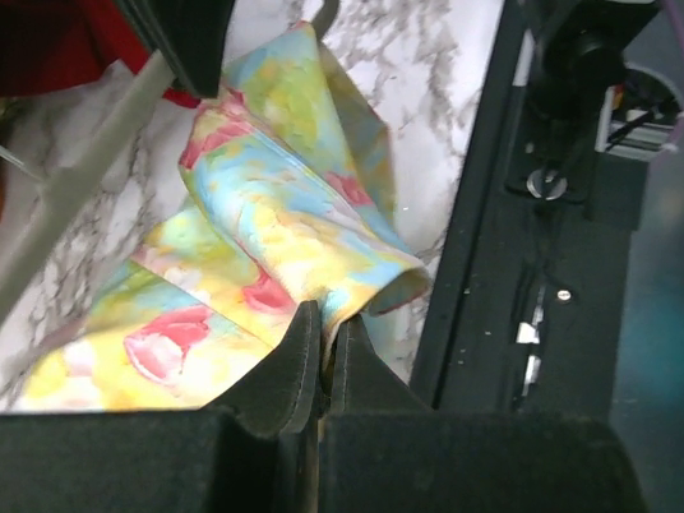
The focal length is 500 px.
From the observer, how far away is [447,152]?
44.8 centimetres

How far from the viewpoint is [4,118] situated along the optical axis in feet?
1.70

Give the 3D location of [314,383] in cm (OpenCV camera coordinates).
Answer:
(-0.5, 2.3, 9.0)

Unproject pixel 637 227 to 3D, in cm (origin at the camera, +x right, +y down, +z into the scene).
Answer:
(24.3, -2.4, 40.0)

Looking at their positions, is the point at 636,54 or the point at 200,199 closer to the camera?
the point at 200,199

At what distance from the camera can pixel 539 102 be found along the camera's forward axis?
0.43m

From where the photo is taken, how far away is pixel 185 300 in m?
0.19

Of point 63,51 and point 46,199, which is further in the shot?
point 63,51

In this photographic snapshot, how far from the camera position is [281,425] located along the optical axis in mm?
68

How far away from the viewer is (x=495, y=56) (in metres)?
0.48

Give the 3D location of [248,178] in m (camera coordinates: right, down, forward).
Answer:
(-0.035, -0.029, 0.190)

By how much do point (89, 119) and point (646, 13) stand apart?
0.49 meters

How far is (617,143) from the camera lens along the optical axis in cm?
42.7

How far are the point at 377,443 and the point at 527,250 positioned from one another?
406 millimetres

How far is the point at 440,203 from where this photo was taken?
43.2 centimetres

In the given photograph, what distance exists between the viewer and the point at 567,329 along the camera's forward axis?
0.38m

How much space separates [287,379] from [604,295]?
1.201ft

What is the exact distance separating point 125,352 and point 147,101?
98mm

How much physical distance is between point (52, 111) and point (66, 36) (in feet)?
0.31

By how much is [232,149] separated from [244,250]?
47 mm

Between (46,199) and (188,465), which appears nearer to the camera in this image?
(188,465)

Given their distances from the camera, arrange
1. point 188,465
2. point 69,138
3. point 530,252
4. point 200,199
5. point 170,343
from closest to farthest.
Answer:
point 188,465 < point 170,343 < point 200,199 < point 530,252 < point 69,138

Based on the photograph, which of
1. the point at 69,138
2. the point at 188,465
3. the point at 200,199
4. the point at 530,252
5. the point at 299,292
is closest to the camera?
the point at 188,465
